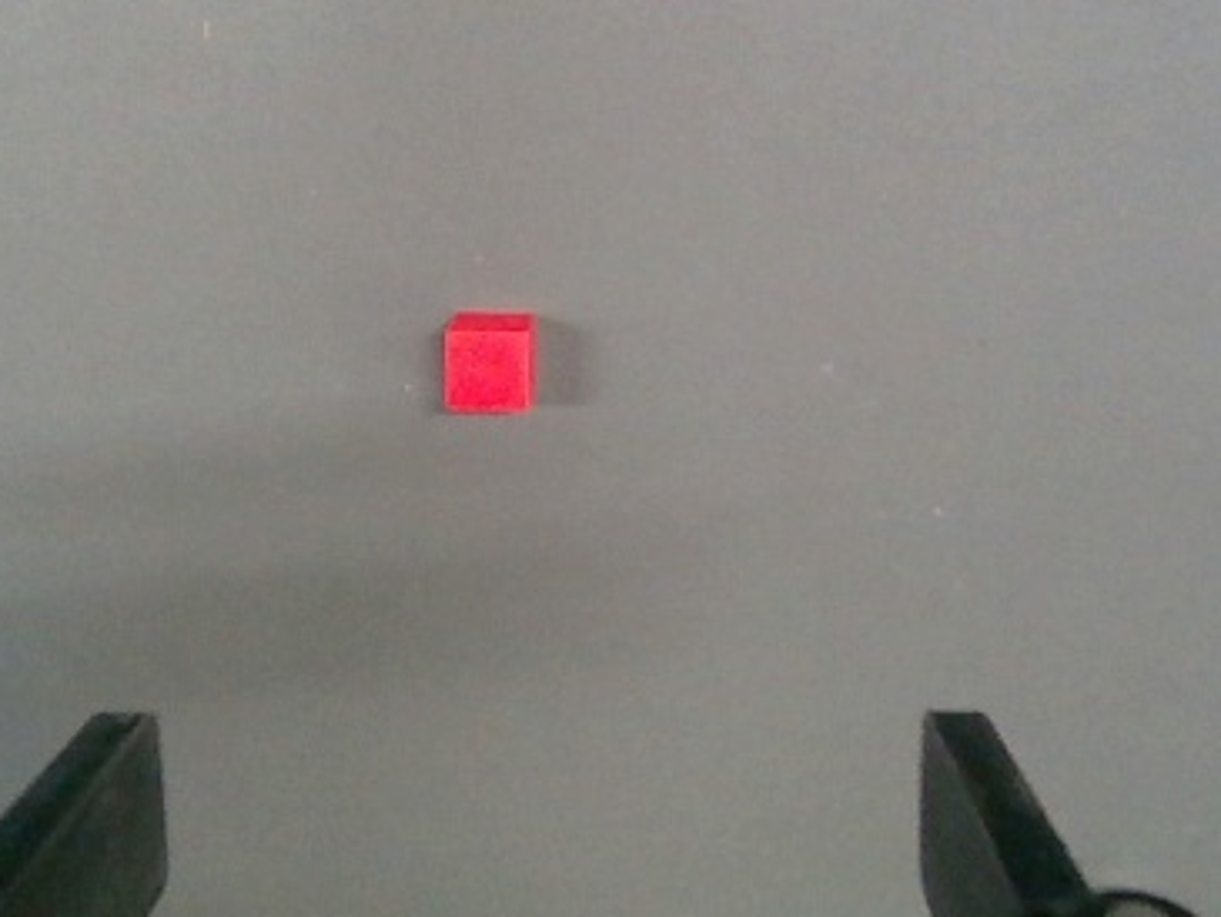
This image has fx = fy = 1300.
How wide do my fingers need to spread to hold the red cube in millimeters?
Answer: About 37 mm.
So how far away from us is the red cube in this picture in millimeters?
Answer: About 549 mm.
